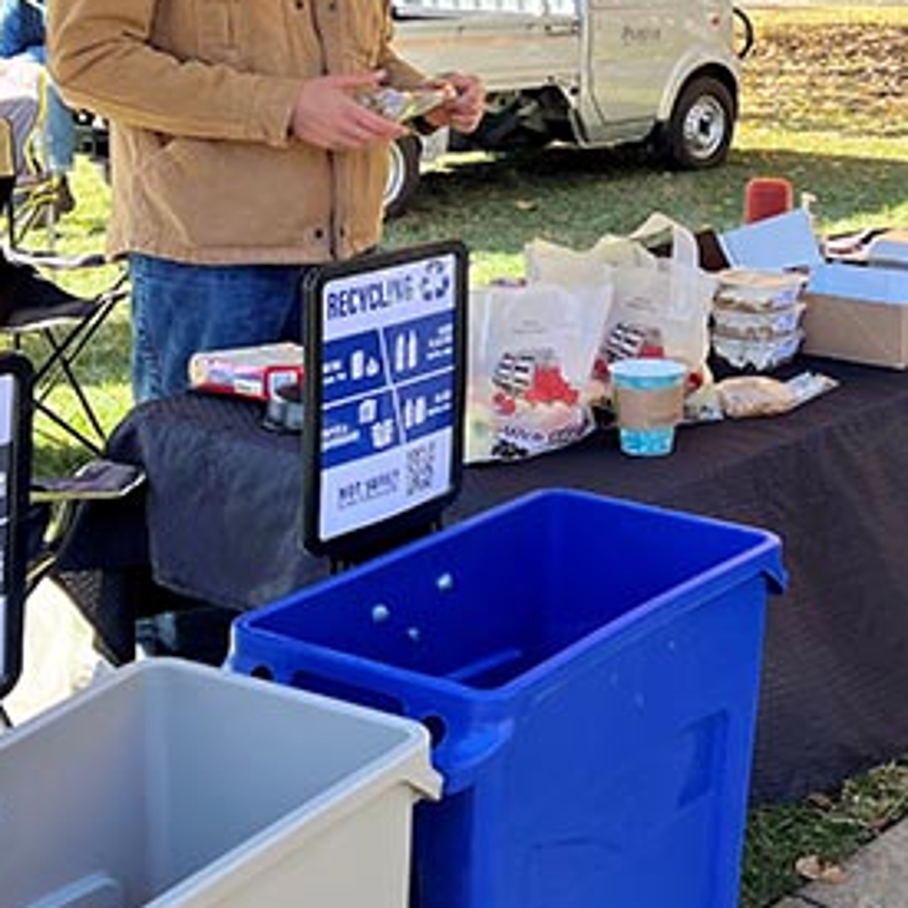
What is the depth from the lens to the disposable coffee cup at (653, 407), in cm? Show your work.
Opposite edges: (648, 357), (648, 458)
True size across the view ≈ 14.3 cm
Apparent size = 458 - 357 = 101 px
Focal length ≈ 1810 px
Depth = focal length × true size / apparent size = 1810 × 14.3 / 101 = 256.3 cm
